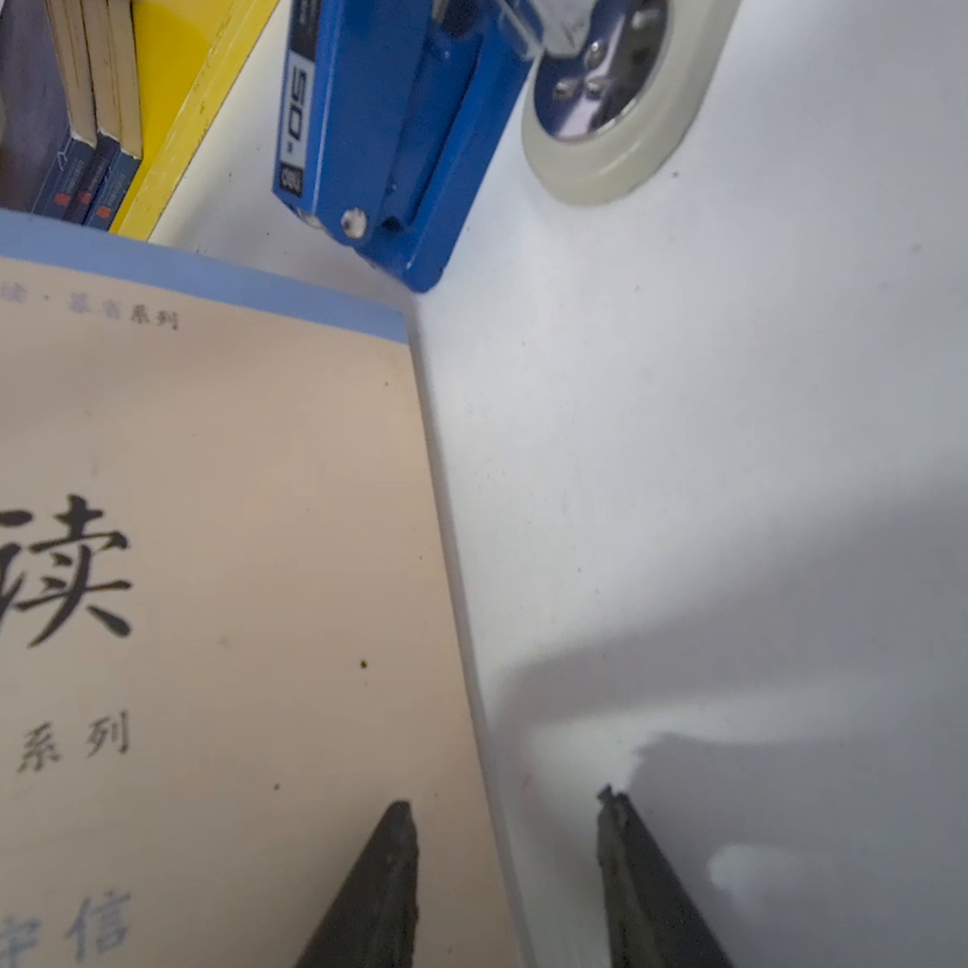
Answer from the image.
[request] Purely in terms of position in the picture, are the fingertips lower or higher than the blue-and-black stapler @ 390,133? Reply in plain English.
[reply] In the picture, the fingertips appear lower than the blue-and-black stapler @ 390,133.
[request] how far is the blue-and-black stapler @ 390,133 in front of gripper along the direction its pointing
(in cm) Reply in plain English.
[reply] Roughly 8.6 cm ahead of the tips.
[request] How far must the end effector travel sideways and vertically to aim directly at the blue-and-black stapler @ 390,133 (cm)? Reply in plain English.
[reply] I'd say 2.6 cm left and 9.9 cm up.
